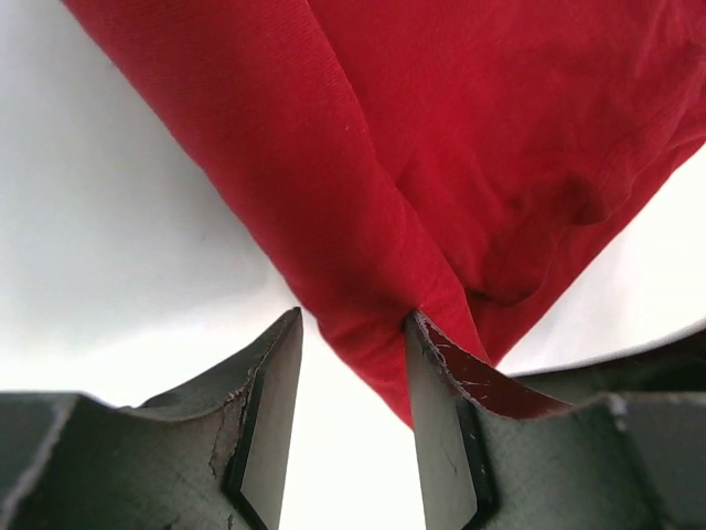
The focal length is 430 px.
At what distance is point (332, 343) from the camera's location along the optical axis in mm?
168

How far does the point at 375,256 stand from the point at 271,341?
0.169 feet

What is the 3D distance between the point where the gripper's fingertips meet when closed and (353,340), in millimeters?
18

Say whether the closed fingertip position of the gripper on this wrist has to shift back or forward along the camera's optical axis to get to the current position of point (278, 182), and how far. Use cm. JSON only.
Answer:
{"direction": "back", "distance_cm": 2.0}

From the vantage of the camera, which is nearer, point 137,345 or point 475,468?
point 475,468

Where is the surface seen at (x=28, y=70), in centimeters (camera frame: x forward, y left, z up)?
(11.3, 8.5, 5.1)

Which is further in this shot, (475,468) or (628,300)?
(628,300)

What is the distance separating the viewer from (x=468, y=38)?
167 millimetres

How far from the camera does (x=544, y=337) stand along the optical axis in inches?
10.94

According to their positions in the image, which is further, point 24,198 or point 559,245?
point 559,245

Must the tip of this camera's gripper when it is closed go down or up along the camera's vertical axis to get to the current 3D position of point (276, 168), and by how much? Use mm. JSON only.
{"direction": "up", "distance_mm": 46}

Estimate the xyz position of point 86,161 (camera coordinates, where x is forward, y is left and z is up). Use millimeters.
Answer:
(125, 78, 30)

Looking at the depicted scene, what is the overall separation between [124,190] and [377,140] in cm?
8.7

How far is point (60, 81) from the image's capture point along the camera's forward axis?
117mm

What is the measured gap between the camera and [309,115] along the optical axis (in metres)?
0.124

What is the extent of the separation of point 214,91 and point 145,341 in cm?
8.8

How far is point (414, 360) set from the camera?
129mm

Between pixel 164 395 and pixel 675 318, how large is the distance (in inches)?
17.22

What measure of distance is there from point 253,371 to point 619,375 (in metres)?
0.167

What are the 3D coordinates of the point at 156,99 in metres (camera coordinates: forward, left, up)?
(0.117, 0.053, 0.044)

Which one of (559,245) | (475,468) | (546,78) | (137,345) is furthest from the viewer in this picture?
(559,245)

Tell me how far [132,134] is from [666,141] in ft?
0.937

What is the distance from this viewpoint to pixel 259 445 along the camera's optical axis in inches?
3.40

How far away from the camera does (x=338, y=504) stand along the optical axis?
0.227 meters

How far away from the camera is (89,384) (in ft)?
0.468

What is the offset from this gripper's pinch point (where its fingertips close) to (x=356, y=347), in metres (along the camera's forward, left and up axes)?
(0.016, -0.003, -0.014)

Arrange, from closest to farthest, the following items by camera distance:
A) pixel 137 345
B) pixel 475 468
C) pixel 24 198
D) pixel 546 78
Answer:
pixel 475 468
pixel 24 198
pixel 137 345
pixel 546 78
